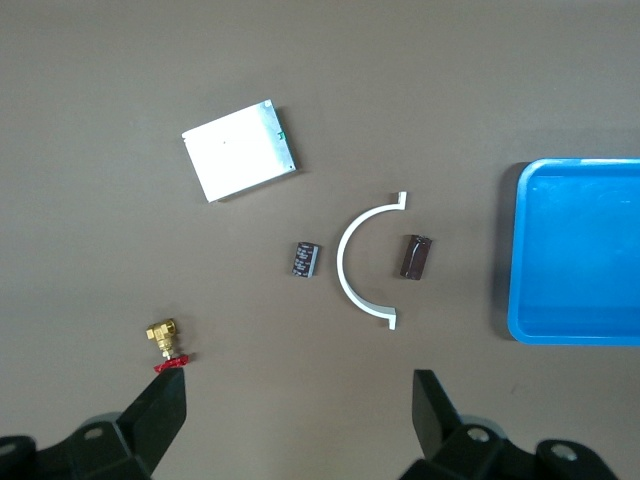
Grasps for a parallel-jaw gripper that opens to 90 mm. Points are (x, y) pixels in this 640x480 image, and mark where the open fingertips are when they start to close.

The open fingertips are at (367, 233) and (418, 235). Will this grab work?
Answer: No

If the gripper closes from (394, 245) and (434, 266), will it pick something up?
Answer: Yes

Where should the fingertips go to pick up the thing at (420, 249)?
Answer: [[398, 251], [430, 260]]

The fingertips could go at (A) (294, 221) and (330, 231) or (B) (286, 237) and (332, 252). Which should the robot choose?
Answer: B

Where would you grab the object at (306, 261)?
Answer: [[290, 253], [322, 260]]

